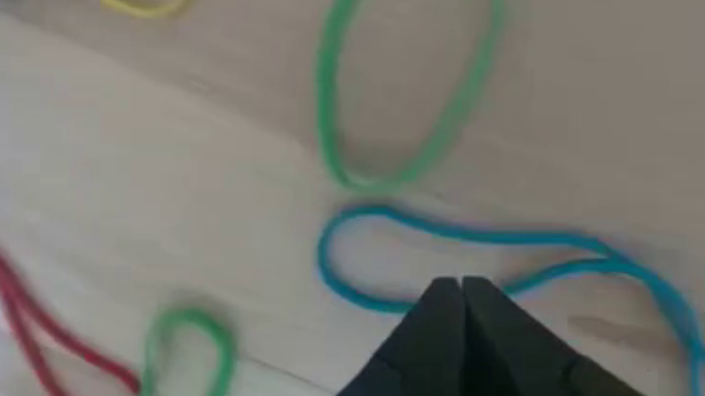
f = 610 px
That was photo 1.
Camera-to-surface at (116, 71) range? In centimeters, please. 15.5
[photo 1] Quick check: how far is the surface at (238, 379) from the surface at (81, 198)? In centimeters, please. 6.7
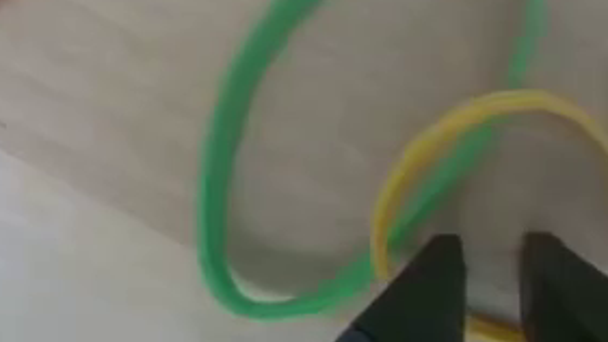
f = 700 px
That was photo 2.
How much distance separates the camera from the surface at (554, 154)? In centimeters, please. 9.3
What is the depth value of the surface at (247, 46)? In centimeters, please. 9.8
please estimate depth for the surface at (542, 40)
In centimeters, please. 8.9
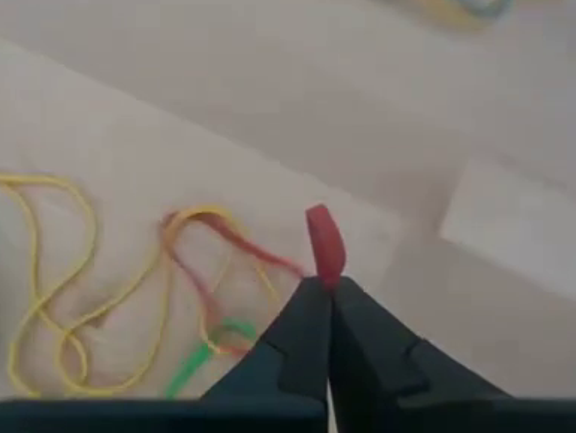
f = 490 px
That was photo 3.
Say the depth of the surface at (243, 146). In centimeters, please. 21.3
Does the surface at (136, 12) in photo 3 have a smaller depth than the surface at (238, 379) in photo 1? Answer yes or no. No.
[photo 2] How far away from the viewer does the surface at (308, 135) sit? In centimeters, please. 10.0
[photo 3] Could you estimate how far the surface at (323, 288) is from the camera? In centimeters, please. 10.5
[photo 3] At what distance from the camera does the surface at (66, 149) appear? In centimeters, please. 20.3
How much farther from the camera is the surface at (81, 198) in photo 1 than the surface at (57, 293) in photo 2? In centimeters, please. 5.4
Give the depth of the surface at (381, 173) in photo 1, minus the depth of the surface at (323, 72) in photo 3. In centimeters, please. -7.3
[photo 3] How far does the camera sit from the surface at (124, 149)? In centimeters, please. 20.6
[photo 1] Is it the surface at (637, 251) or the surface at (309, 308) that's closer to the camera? surface at (637, 251)
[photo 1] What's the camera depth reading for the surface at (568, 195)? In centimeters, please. 14.5
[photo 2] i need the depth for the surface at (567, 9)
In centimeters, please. 8.7
